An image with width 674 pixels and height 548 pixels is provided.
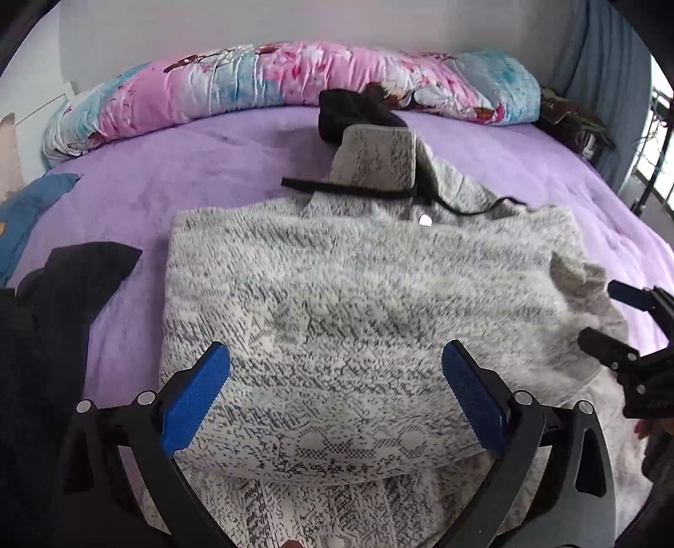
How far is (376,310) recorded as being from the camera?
0.171m

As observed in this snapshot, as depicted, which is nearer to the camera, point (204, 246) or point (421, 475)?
point (421, 475)

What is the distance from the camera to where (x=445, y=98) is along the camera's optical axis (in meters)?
0.584

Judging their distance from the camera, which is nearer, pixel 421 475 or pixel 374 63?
pixel 421 475

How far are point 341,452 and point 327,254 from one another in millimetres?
140

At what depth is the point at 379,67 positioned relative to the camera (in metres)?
0.538

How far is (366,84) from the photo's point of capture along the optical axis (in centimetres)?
55.4

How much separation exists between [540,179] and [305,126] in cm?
55.1

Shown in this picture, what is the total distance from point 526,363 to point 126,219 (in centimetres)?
49.7

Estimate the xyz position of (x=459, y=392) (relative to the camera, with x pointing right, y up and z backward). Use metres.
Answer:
(0.051, -0.048, -0.088)

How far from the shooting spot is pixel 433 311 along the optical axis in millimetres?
173

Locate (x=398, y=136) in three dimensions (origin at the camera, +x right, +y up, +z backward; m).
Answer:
(0.069, 0.145, -0.241)

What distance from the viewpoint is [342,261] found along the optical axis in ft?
0.645

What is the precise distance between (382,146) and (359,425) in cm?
26.9

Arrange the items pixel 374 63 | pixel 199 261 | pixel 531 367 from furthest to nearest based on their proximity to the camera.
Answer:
pixel 374 63
pixel 199 261
pixel 531 367

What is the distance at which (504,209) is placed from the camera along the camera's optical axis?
257mm

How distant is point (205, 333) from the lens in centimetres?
15.4

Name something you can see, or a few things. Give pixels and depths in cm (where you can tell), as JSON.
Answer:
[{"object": "grey-and-white knit hoodie", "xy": [358, 304], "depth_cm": 17.4}, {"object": "bed", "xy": [236, 169], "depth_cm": 36.9}, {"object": "rolled pink-and-blue floral quilt", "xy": [274, 89], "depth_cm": 54.7}, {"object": "black garment", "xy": [80, 274]}, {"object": "blue cloth", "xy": [30, 211]}]
